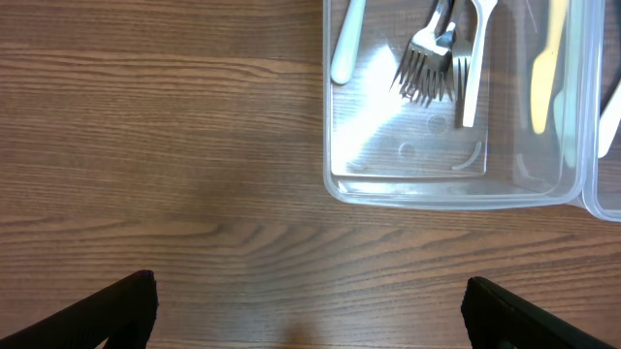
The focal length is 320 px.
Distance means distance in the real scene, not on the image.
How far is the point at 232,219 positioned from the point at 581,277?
36.6 centimetres

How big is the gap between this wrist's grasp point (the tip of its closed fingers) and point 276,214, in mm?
218

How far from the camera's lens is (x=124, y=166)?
0.302 metres

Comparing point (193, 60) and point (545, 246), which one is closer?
point (193, 60)

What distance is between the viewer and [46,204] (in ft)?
0.988

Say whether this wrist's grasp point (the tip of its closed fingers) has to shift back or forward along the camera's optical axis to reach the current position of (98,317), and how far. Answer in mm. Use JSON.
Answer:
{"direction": "back", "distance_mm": 25}

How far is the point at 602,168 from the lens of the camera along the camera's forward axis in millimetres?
320

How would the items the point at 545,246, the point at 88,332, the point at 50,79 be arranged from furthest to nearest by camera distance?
the point at 545,246 → the point at 50,79 → the point at 88,332

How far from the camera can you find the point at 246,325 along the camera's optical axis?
315 millimetres

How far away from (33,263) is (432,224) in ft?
1.293

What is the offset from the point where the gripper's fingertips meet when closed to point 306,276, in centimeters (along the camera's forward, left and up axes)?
(22.0, 0.5, -6.7)

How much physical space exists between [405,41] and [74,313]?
0.322 m

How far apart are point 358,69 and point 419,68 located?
0.060m

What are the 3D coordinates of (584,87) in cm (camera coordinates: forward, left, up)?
(22.3, -19.5, 6.3)

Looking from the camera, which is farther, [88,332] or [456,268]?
[456,268]

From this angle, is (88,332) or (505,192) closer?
(88,332)

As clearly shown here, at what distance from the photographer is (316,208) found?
1.023 ft

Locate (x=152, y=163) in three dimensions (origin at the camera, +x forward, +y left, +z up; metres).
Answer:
(0.303, 0.153, 0.012)

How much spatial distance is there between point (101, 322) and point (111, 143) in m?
0.279

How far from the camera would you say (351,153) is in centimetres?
31.0

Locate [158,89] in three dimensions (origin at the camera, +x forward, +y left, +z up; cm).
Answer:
(30.0, 14.6, 8.3)

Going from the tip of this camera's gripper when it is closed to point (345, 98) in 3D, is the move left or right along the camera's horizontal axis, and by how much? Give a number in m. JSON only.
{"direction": "right", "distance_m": 0.034}

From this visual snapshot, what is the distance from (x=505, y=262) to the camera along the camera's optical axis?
32.3 cm

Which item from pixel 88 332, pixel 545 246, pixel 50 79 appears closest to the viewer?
pixel 88 332

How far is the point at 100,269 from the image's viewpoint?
12.06 inches

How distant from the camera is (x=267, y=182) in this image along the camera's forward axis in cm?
30.8

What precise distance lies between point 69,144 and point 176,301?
18.3 centimetres
